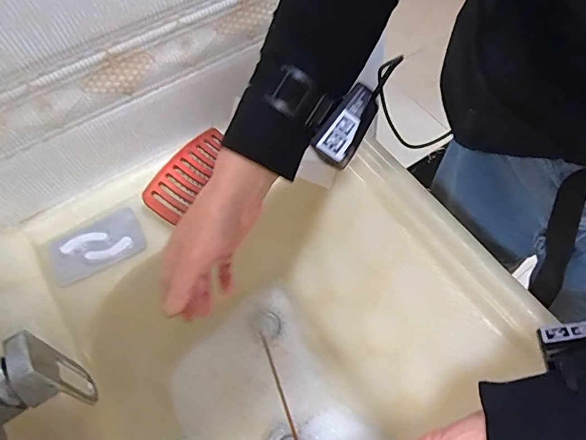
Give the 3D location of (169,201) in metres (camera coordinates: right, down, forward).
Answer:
(-0.134, -0.019, 0.508)

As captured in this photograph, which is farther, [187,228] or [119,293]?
[119,293]

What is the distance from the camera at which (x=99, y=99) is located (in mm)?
476

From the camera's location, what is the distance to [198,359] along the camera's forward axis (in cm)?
56.2

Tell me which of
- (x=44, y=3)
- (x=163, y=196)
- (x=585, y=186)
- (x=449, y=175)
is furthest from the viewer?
(x=449, y=175)

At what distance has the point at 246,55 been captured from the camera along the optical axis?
1.753ft

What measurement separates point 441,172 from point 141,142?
16.74 inches

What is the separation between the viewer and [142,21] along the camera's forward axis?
17.50 inches

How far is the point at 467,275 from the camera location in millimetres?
451

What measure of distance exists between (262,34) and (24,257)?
35.6cm

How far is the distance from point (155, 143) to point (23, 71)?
0.498ft

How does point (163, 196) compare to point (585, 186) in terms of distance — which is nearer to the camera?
point (585, 186)

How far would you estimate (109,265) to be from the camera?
498 millimetres

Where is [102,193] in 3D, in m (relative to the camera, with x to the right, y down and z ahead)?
(-0.216, -0.029, 0.537)

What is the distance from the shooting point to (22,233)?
20.24 inches

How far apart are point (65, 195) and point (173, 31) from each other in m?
0.22

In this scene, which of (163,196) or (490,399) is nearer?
(490,399)

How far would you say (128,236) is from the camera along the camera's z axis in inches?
20.21

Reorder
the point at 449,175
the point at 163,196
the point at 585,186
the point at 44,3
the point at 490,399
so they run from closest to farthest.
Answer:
the point at 490,399 → the point at 585,186 → the point at 44,3 → the point at 163,196 → the point at 449,175

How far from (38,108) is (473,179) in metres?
0.47

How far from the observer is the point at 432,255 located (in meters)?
0.47

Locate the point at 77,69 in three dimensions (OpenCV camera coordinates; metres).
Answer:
(-0.199, -0.140, 0.443)

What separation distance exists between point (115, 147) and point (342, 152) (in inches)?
11.29
